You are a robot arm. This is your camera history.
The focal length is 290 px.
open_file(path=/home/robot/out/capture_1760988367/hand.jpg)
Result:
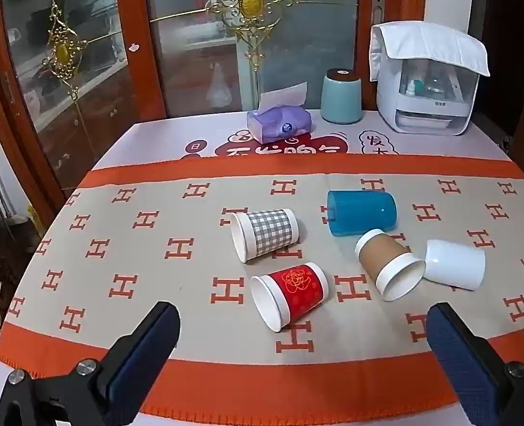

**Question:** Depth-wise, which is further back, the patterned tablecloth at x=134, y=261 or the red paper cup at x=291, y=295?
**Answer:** the patterned tablecloth

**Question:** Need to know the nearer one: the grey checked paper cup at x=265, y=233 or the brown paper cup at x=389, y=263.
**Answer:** the brown paper cup

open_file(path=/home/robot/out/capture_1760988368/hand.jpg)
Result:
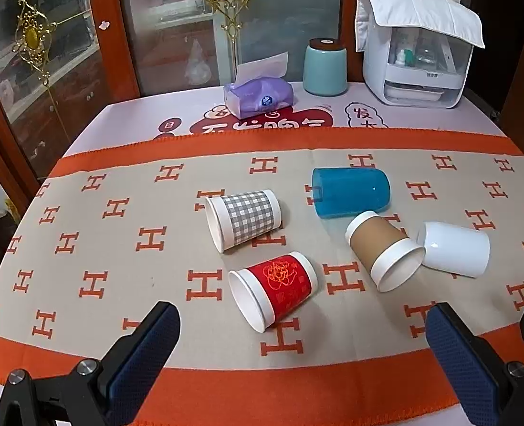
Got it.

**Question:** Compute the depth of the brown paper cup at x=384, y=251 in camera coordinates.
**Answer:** 29.6 centimeters

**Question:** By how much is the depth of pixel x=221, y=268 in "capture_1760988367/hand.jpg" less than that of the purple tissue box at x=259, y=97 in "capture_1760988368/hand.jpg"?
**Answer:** 17.7 centimeters

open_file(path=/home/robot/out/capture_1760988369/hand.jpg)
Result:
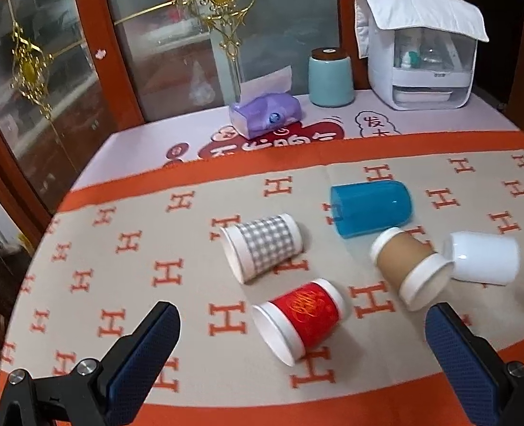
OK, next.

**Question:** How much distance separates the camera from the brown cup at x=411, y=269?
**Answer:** 26.9 centimeters

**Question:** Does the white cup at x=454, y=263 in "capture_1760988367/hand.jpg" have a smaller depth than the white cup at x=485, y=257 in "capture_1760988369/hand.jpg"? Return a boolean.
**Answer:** false

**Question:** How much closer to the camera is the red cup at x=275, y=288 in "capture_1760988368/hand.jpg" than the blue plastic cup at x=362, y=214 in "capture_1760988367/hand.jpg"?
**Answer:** 14.3 centimeters

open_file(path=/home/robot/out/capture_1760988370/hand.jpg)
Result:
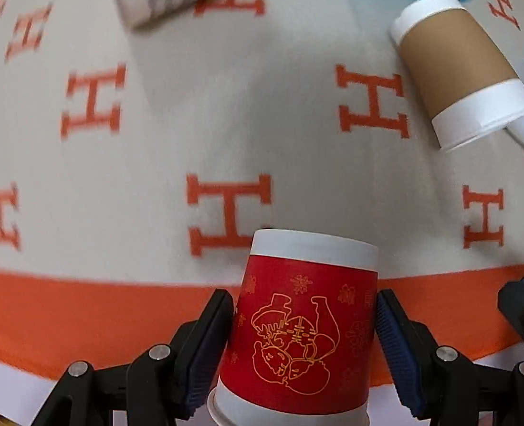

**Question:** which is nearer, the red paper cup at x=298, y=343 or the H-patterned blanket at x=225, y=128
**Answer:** the red paper cup

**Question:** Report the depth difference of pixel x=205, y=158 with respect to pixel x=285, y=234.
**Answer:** 5.5 centimeters

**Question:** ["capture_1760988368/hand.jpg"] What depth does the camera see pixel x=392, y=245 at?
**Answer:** 29.4 centimeters

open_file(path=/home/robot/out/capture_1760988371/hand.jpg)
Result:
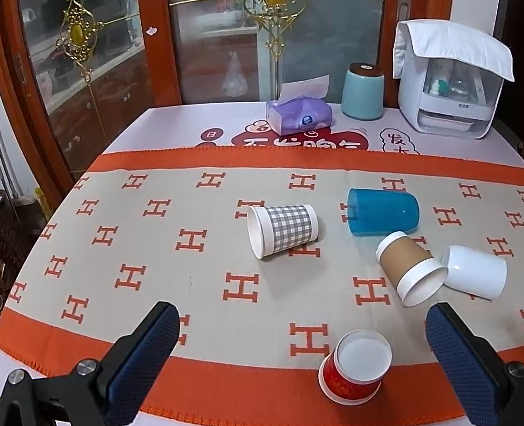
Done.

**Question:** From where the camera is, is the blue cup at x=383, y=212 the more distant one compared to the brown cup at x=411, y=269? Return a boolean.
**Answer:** true

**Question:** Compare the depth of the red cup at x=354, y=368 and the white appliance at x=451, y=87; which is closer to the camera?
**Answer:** the red cup

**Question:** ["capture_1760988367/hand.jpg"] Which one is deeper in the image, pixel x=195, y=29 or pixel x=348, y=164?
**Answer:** pixel x=195, y=29

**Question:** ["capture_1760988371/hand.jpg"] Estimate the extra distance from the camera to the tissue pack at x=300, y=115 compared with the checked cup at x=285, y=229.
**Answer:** 26.2 centimeters

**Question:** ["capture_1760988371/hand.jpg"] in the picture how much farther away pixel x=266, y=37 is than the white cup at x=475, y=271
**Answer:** 42.0 centimeters

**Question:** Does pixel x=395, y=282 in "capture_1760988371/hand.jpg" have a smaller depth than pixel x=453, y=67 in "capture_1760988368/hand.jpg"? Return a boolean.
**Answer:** true

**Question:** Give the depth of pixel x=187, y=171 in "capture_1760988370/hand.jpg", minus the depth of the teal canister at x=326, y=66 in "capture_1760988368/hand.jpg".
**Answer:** -47.2 centimeters

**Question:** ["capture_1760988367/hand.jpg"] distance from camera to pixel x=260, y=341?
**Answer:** 33.8 centimeters

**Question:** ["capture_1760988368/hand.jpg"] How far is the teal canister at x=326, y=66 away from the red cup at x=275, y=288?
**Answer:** 56.2 centimeters

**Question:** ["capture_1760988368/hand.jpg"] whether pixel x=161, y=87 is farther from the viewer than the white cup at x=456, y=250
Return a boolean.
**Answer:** true

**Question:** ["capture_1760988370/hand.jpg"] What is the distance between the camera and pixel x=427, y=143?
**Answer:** 16.0 centimeters

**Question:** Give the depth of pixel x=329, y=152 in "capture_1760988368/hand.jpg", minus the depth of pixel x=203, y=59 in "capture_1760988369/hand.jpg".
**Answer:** -20.0 centimeters

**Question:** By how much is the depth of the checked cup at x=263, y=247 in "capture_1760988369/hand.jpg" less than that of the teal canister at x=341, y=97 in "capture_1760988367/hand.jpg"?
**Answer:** 35.6 centimeters

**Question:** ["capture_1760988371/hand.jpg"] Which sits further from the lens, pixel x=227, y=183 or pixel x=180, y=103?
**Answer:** pixel x=180, y=103

